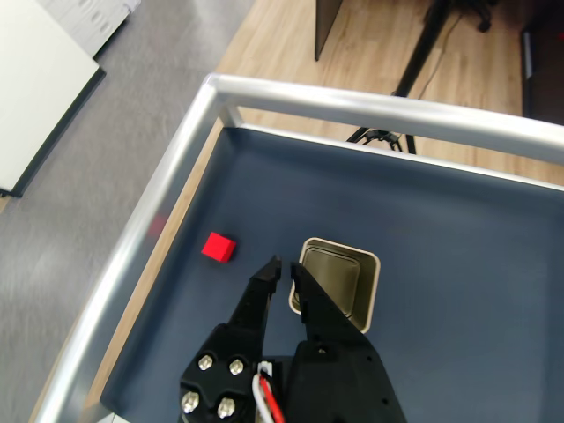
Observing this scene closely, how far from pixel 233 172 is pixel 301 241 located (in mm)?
144

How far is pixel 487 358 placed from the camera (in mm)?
237

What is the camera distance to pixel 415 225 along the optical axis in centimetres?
27.8

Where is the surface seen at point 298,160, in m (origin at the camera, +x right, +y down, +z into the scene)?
(0.033, -0.073, 0.314)

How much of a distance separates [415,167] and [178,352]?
39.1cm

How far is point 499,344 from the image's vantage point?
0.782 feet

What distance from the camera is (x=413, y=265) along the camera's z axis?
269 millimetres

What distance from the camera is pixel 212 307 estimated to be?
11.25 inches

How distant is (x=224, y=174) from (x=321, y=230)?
16.4 cm

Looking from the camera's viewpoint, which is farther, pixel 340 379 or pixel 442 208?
pixel 442 208

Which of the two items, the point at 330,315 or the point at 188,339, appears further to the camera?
the point at 188,339

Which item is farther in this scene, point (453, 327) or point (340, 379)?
point (453, 327)

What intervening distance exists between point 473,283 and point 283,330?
0.233 m

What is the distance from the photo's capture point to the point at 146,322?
0.282 meters

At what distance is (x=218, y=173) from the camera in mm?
326

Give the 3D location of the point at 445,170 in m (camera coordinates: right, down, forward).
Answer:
(0.222, -0.053, 0.283)

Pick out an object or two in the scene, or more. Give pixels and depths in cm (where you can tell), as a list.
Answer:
- tin (370, 293)
- cube (218, 247): 27.6 cm

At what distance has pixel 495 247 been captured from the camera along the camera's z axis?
0.258m
